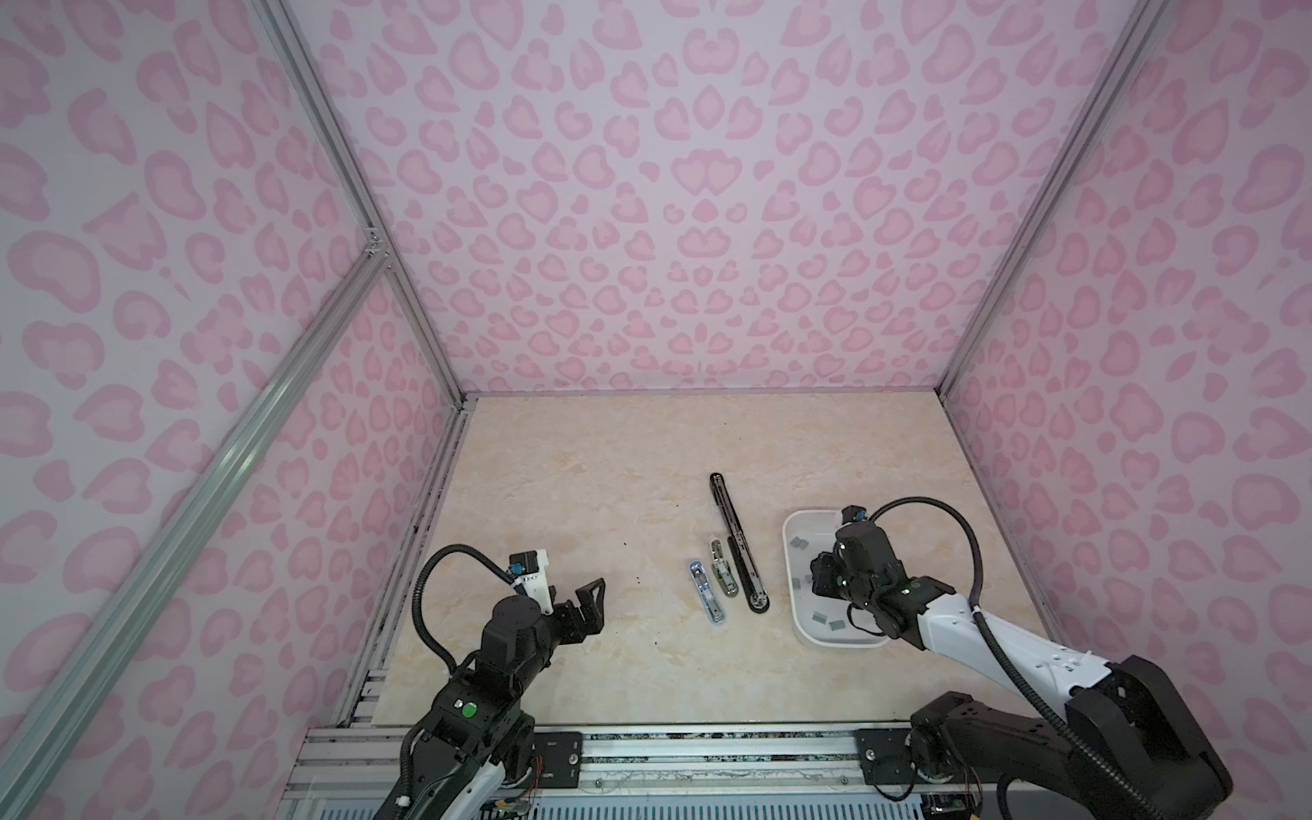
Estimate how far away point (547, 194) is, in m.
0.91
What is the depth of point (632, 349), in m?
1.18
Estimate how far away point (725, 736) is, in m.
0.78
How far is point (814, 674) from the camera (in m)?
0.83
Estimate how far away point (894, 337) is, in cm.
115.2
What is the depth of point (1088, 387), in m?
0.86
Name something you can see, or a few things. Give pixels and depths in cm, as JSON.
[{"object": "blue mini stapler", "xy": [704, 590], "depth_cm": 90.6}]
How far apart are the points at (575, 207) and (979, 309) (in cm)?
85.5
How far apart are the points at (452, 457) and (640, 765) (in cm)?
73.8
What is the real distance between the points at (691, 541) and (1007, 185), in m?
0.85
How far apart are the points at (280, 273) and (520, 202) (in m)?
0.39
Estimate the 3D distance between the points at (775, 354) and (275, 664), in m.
1.06
